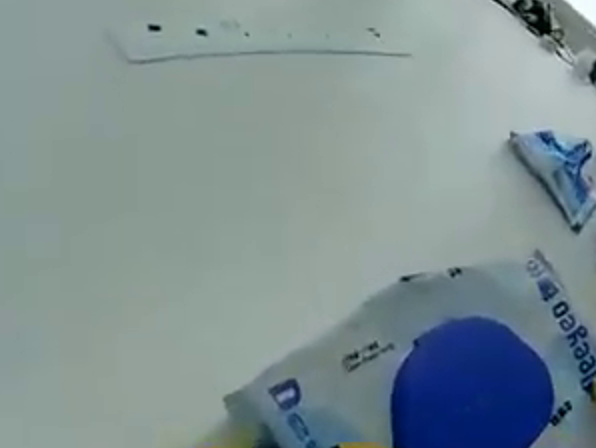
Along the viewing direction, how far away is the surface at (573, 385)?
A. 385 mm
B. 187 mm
B. 187 mm
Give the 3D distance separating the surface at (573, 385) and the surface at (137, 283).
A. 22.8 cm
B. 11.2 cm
A. 22.8 cm
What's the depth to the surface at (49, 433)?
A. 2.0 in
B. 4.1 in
B. 4.1 in
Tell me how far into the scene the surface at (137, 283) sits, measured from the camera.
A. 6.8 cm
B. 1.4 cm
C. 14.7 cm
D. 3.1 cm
C. 14.7 cm
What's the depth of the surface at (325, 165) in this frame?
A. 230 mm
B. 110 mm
A. 230 mm
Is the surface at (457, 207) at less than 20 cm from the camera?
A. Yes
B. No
B. No
